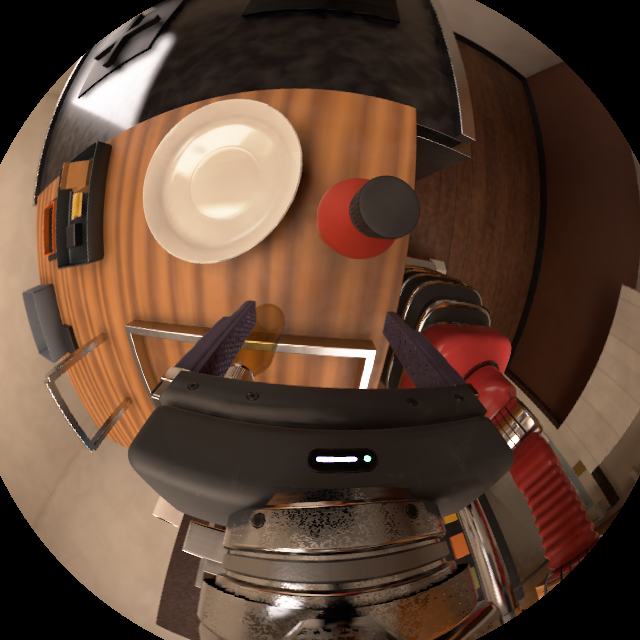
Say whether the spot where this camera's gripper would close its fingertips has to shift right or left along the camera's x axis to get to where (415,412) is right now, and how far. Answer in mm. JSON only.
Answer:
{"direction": "right", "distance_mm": 33}

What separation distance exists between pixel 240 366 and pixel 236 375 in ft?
0.049

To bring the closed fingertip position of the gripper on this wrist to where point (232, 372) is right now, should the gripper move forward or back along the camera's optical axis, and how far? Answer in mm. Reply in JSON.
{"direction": "back", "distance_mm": 46}

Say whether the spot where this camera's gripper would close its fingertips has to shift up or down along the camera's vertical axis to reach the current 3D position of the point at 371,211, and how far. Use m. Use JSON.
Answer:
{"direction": "up", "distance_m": 0.041}

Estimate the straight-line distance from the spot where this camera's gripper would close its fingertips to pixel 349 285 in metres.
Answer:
0.102

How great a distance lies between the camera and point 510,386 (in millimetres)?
351

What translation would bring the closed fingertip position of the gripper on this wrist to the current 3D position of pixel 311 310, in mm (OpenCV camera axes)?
(-13, -11, 96)

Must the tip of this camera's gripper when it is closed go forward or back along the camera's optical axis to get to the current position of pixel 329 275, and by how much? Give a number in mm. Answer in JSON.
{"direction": "forward", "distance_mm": 77}

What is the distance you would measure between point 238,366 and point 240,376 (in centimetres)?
1.3

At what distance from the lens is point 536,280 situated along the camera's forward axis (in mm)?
1120

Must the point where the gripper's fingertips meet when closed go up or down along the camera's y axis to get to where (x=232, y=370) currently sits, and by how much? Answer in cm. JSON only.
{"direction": "down", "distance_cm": 4.5}

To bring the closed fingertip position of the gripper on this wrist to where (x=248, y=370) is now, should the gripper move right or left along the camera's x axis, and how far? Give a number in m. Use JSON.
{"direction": "left", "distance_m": 0.063}

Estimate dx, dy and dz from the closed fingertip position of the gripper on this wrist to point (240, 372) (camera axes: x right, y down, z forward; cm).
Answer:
(-6.7, 4.6, -4.3)

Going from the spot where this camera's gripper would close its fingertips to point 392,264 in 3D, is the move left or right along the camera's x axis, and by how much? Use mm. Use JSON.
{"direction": "right", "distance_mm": 100}

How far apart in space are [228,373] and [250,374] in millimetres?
20

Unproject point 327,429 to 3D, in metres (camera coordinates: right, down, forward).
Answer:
(0.002, 0.034, 0.061)

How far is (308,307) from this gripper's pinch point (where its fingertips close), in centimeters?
9.7

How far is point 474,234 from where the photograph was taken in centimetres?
108.1

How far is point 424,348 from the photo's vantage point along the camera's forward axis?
13.6 centimetres

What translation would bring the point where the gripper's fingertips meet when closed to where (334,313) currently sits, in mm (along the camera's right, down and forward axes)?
(19, -7, 98)
